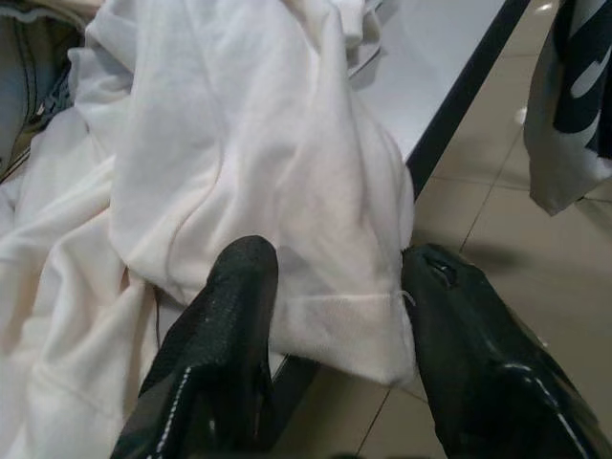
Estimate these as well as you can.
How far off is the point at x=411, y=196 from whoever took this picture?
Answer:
12.0 cm
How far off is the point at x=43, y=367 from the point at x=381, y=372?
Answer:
9.6 cm
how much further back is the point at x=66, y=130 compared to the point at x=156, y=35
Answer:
5.6 cm
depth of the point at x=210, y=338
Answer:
6.2 cm
